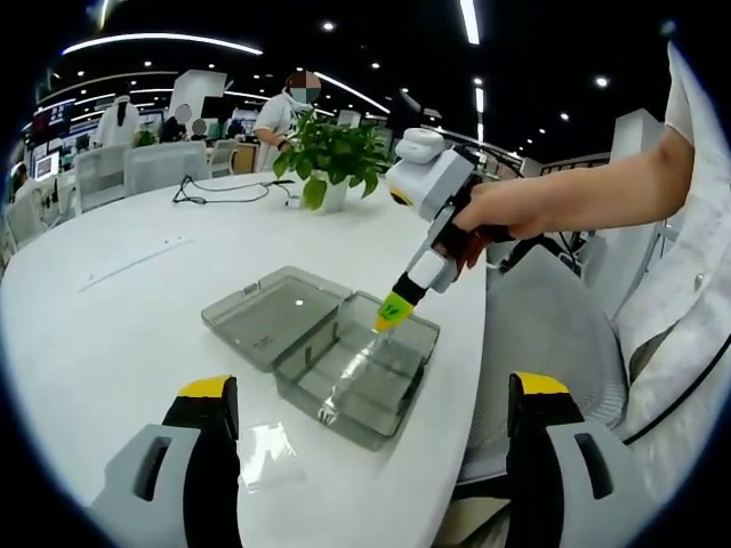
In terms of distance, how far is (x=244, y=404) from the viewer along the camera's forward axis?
6.92 inches

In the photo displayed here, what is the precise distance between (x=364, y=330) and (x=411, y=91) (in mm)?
5615

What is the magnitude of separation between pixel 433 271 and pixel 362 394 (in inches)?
5.55

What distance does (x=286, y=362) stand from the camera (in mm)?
198

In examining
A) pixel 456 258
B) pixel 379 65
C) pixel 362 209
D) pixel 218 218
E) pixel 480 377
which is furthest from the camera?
pixel 379 65

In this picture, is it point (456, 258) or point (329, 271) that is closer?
point (456, 258)

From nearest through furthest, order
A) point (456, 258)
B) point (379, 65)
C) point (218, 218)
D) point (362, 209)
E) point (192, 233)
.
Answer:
point (456, 258), point (192, 233), point (218, 218), point (362, 209), point (379, 65)

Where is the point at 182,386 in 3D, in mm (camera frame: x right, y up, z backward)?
(-185, -112, -162)

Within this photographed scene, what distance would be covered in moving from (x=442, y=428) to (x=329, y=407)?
4.88 inches

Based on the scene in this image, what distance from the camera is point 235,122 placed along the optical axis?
150.84 inches

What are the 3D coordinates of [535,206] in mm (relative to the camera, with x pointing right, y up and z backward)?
(141, 57, -166)

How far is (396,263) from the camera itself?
0.51m

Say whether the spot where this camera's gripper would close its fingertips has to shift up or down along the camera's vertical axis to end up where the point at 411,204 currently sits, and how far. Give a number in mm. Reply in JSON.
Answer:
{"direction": "up", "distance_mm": 124}

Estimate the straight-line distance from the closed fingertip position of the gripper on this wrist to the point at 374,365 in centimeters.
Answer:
15.1

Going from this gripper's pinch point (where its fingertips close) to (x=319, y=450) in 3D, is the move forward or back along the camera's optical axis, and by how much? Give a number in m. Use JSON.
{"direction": "forward", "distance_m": 0.043}

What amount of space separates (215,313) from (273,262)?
187 mm

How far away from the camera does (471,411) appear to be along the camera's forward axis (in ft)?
0.72

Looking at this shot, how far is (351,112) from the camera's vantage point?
492.4 cm

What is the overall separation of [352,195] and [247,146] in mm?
4118

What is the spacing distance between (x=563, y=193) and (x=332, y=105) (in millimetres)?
6257

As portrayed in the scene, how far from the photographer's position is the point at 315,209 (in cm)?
66.3

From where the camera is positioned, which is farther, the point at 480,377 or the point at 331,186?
the point at 331,186

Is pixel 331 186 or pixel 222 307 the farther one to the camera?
pixel 331 186

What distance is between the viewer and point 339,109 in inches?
193.08

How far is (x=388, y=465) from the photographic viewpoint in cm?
15.8

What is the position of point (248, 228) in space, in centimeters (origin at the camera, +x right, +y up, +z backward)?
(-28.2, 10.0, -49.8)

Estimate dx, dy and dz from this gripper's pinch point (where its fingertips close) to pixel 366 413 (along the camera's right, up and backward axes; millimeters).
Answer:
(-8, -77, -86)
